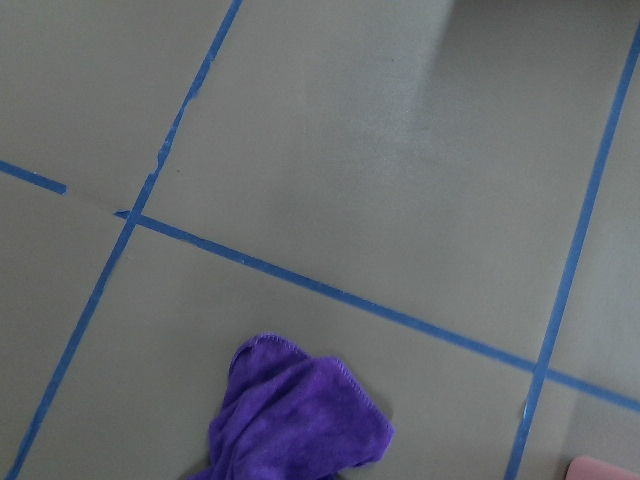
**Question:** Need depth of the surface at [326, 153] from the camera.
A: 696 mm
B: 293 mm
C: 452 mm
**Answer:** C

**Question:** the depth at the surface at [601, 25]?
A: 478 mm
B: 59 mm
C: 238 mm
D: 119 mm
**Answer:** A

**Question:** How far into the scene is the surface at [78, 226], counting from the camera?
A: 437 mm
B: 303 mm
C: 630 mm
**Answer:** A

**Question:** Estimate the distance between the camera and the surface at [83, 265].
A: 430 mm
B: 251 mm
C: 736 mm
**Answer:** A

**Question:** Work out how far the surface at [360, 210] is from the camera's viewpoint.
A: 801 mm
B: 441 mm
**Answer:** B

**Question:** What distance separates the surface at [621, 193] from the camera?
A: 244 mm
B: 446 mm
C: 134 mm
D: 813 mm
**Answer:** B

